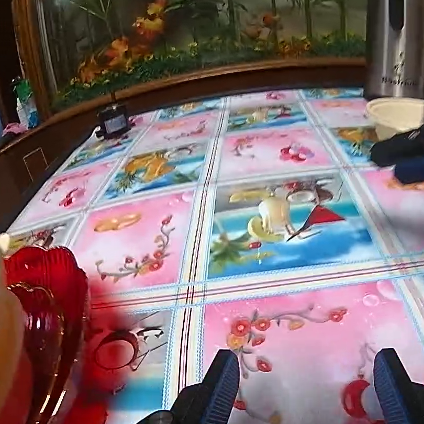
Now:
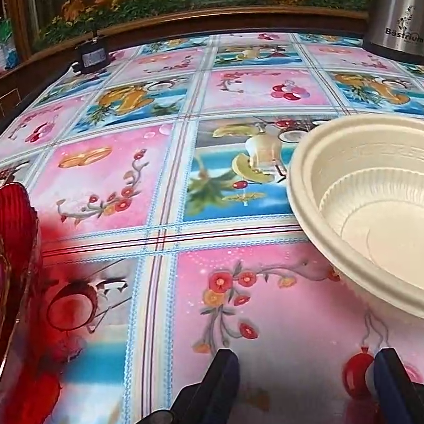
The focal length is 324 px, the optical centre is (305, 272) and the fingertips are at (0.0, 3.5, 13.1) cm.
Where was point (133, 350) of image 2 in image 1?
[170, 384]
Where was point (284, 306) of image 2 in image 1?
[293, 344]
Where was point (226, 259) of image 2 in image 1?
[245, 309]
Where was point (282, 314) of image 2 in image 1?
[292, 351]
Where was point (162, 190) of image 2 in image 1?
[189, 251]
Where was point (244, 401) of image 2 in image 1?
[260, 420]
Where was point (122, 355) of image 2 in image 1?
[161, 388]
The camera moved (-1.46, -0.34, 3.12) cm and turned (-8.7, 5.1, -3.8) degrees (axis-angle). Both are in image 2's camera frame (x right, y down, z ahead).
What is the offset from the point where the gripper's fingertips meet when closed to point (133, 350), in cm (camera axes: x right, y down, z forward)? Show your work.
Same point in image 1: (170, 384)
Lens distortion: too large to triangulate
Depth: about 12.6 cm
Right of the camera: about -7.6 cm
Down from the camera: about 3.4 cm
From the fingertips = (right, down, depth) - fingertips = (-7.6, 3.4, 12.6) - (0.0, 3.5, 13.1) = (-7.6, -0.1, -0.5) cm
If I closed now, would that point be between the fingertips? no
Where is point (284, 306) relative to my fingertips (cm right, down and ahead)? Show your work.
Same point in image 1: (293, 344)
Lens distortion: small
Without the rotation = (293, 344) rotated by (8.7, -5.1, 3.8) degrees = (261, 292)
Shift in x = 261 - 284 = -23 px
Pixels from centre = 261 - 305 = -44 px
Depth = (focal length * move right - pixels from centre * move ahead) / shift = (324 * (-1.46) - (-44) * 3.12) / (-23) = (-473.04 - (-137.28)) / (-23) = -335.76 / (-23) = 14.6 cm
Right of the camera = (x - centre x) * depth / focal length = (284 - 305) * 14.6 / 324 = -0.9 cm
Down from the camera = (y - centre y) * depth / focal length = (306 - 272) * 14.6 / 324 = 1.5 cm
From the fingertips = (right, down, depth) - fingertips = (-0.9, 1.5, 14.6) - (0.0, 3.5, 13.1) = (-0.9, -2.0, 1.5) cm
If I closed now, would that point be between the fingertips? no
